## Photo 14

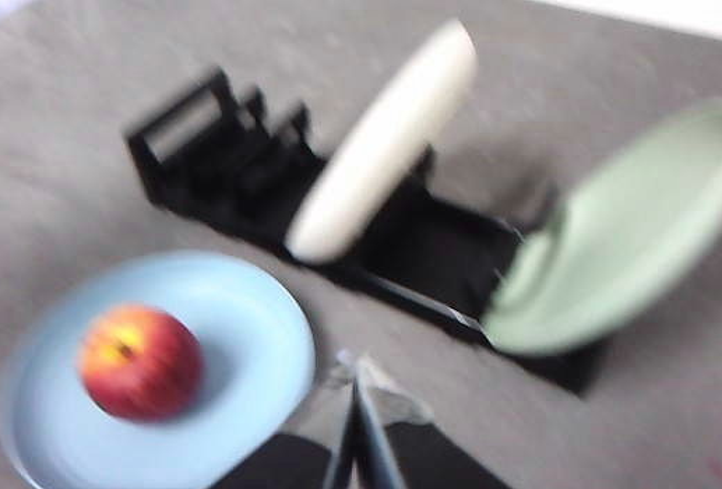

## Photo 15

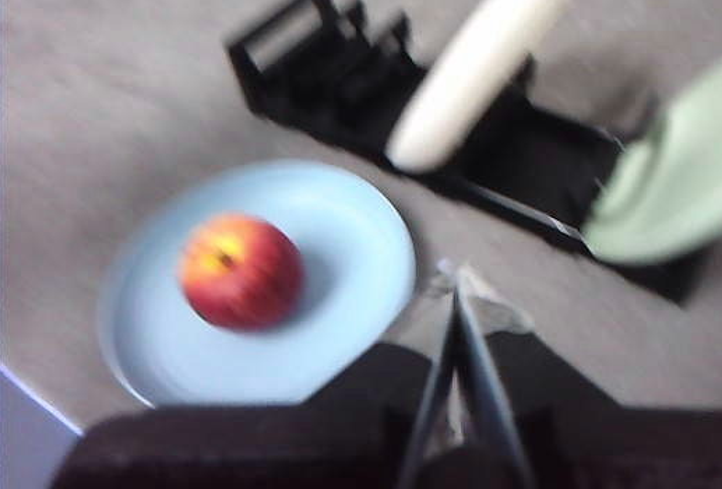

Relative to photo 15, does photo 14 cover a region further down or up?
up
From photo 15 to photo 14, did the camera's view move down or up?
up
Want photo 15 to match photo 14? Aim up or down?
up
